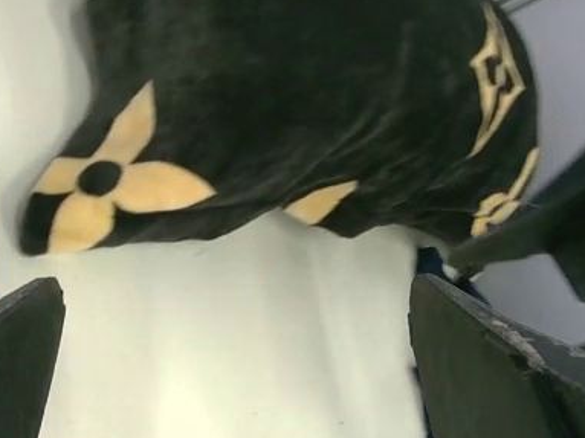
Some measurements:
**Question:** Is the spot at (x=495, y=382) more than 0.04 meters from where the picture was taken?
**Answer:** Yes.

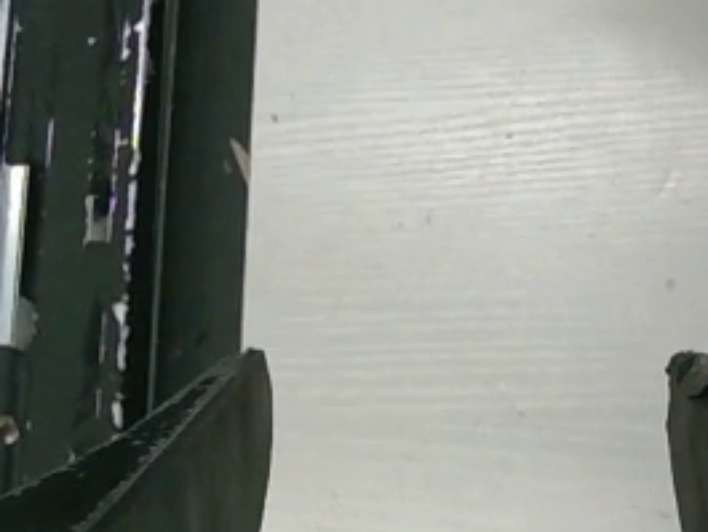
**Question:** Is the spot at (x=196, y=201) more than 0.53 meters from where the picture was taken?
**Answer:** No.

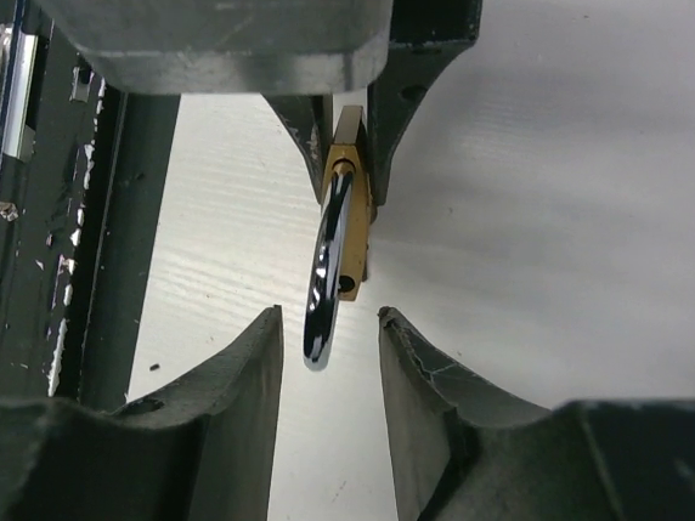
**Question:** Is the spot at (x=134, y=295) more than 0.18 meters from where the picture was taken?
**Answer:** Yes.

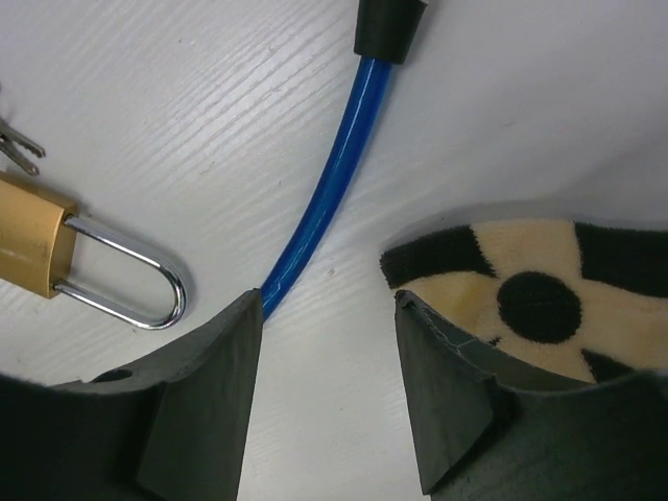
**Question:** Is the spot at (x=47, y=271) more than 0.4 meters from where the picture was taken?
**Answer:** No.

